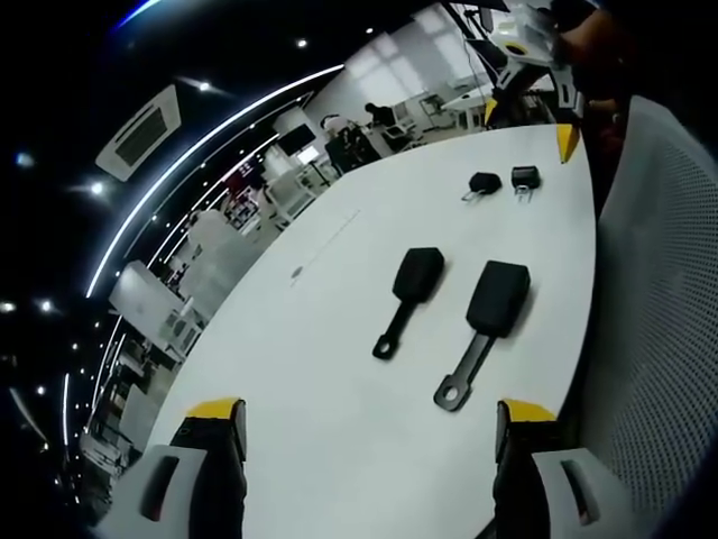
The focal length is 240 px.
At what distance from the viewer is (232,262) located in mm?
1180

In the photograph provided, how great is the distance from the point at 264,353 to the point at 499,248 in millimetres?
461

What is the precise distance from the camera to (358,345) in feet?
1.014

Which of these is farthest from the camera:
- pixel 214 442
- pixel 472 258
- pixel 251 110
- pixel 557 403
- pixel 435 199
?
pixel 251 110

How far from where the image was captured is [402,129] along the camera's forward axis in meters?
3.565

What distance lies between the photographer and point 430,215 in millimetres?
424

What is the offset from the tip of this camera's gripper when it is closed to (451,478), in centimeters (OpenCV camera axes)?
(6.2, 9.6, 2.4)

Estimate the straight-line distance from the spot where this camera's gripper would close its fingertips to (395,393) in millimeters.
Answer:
127

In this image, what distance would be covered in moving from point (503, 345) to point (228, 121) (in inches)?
238.23

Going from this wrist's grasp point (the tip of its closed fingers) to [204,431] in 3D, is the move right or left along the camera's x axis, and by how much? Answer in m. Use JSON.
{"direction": "left", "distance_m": 0.070}

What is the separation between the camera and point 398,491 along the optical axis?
0.153m

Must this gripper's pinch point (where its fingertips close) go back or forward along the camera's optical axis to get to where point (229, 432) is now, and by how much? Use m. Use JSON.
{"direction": "back", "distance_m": 0.047}

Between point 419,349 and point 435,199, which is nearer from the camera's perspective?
point 419,349

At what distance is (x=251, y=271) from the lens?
3.331 ft

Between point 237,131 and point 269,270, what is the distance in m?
6.099

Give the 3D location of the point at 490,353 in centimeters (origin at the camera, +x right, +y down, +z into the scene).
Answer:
(11.2, 6.0, 19.8)

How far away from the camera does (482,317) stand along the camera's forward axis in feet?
0.669

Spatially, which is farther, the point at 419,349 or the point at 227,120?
the point at 227,120

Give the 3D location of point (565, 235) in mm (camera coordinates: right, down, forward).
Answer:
(240, -66, 215)

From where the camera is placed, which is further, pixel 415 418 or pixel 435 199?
pixel 435 199

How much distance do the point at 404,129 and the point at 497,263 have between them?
4.433 m

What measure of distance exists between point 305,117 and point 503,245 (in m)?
7.348

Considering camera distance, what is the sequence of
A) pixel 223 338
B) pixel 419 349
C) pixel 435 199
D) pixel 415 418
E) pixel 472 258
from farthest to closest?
pixel 223 338, pixel 435 199, pixel 472 258, pixel 419 349, pixel 415 418

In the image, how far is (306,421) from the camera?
0.873 feet

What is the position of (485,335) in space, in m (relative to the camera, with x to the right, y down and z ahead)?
(0.109, 0.044, 0.207)

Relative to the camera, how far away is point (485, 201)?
0.353 m

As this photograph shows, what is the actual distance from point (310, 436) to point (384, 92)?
5633mm
